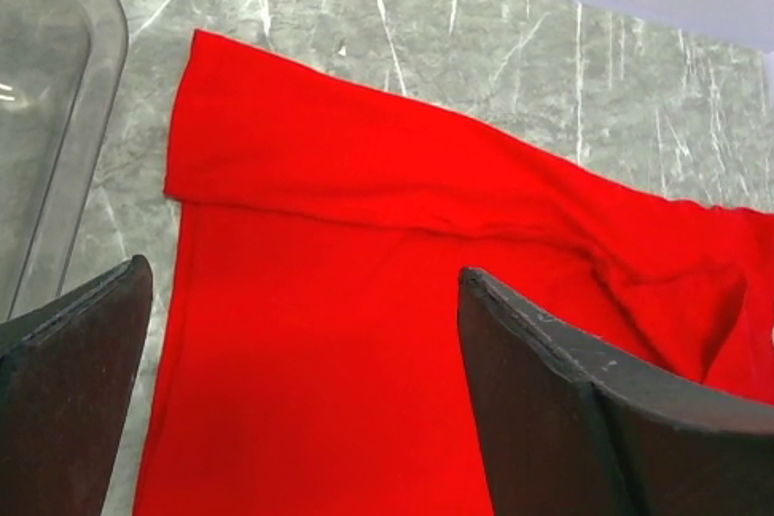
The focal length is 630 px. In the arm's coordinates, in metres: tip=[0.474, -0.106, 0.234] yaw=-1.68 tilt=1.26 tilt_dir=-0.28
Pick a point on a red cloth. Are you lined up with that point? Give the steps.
Red cloth: pixel (309, 456)
Going straight down, the gripper lands at: (123, 352)
Offset right in the image ≈ 0.112 m
Offset up in the image ≈ -0.052 m
Image right, in the arm's axes = (cos(yaw), sin(yaw)) = (cos(-1.68), sin(-1.68)) = (-0.109, -0.994)
Image up, in the arm's axes = (-sin(yaw), cos(yaw)) = (0.994, -0.109)
Move = offset right × image right + offset up × image up = 0.112 × (-0.109, -0.994) + (-0.052) × (0.994, -0.109) = (-0.064, -0.106) m
New position = tip + move = (0.474, -0.106) + (-0.064, -0.106) = (0.410, -0.212) m
Length of the move = √((-0.064)² + (-0.106)²) = 0.124 m
Lined up (within 0.02 m)? 0.124 ≥ 0.02, so no
